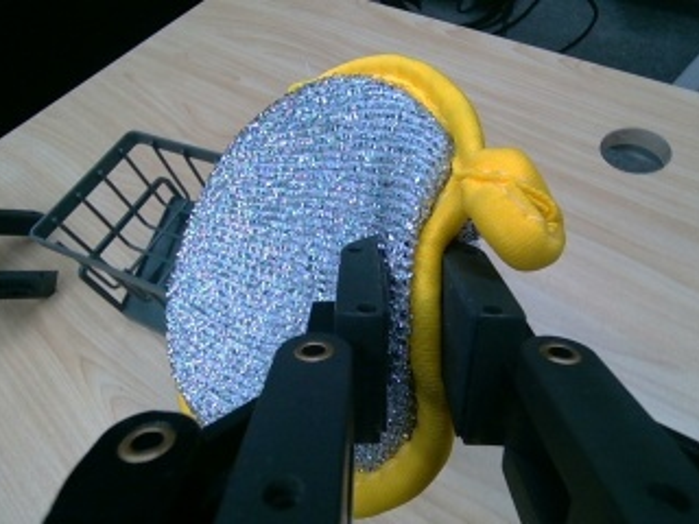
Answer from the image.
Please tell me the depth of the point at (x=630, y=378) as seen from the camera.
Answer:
26.3 cm
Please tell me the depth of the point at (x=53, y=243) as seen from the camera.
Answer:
27.0 cm
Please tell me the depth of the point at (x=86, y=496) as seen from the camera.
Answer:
5.1 cm
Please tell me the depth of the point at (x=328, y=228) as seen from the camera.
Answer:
11.1 cm
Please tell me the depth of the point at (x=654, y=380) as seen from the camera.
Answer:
26.0 cm
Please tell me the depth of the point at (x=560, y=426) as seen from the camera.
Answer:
5.7 cm
